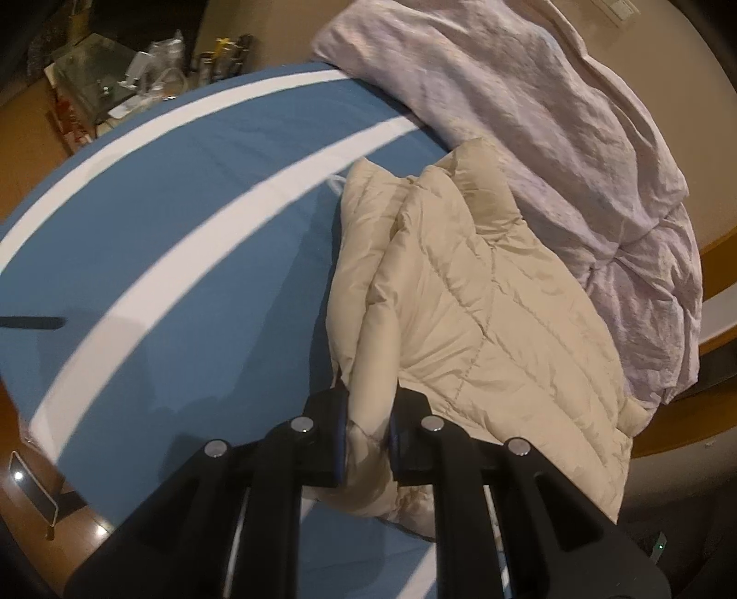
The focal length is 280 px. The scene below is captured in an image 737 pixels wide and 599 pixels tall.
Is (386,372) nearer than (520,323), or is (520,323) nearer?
(386,372)

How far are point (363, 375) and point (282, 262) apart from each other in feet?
0.34

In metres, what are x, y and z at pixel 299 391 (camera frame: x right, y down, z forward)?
(-0.037, 0.049, 0.146)

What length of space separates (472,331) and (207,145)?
237mm

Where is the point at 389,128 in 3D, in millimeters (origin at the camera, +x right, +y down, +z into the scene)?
(28, -215, 306)

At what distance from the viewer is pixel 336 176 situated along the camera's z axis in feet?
0.73

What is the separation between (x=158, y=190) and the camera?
138 millimetres

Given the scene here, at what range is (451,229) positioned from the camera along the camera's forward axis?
0.547ft

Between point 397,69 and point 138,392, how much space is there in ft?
1.46

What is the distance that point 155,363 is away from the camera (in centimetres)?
11.1

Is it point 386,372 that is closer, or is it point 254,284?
point 386,372

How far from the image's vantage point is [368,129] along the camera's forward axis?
28.0cm

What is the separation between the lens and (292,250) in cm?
17.6

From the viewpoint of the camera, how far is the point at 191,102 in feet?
0.57

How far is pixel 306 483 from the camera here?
0.06 m

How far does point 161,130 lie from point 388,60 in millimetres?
313

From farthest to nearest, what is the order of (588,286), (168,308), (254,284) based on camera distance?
(588,286)
(254,284)
(168,308)

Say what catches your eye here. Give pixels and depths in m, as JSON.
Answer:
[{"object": "crumpled pale lilac duvet", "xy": [553, 115], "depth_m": 0.280}, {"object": "beige quilted puffer jacket", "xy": [479, 323], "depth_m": 0.181}]
